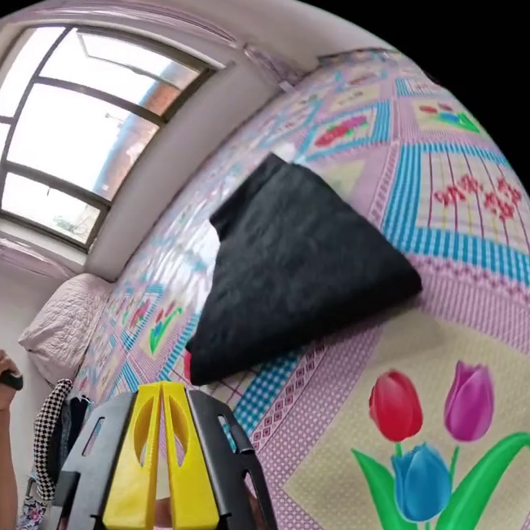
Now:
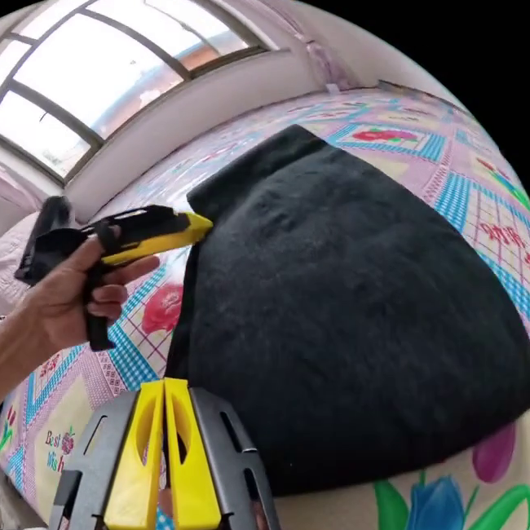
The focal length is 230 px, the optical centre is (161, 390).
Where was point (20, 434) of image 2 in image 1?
hidden
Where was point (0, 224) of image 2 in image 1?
[38, 295]
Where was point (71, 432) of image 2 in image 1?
hidden
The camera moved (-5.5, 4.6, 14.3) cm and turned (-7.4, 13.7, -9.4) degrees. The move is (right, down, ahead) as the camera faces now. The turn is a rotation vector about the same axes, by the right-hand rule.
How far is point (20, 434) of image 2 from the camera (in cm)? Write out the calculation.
Match in image 1: hidden, so can't triangulate
Depth ≈ 53.0 cm
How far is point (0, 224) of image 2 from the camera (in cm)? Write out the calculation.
Match in image 1: (38, 295)
Lens distortion: too large to triangulate
Depth ≈ 156.6 cm
